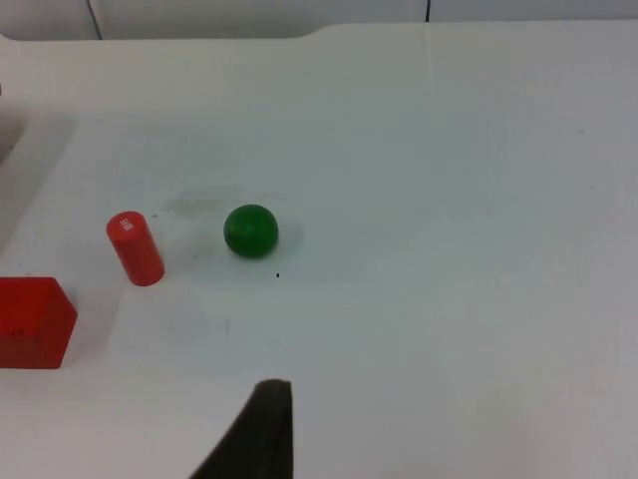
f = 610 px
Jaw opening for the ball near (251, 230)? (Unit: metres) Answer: 0.042
